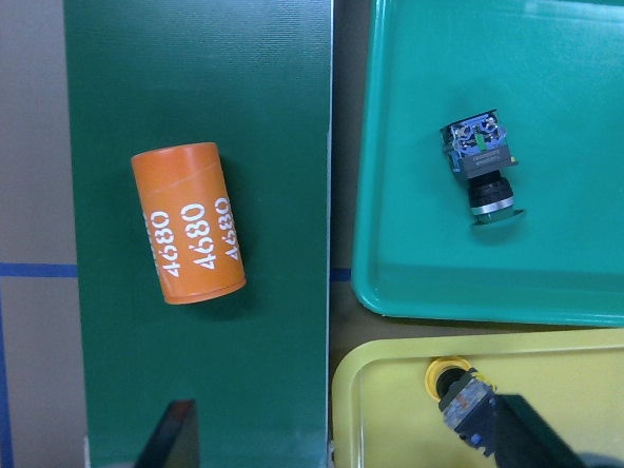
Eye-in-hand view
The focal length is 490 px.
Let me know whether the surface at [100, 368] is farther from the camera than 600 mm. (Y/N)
N
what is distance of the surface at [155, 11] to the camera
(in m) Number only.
0.272
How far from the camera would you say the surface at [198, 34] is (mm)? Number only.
275
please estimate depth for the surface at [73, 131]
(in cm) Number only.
27.7
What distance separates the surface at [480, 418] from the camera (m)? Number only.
0.306
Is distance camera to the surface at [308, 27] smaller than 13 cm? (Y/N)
N
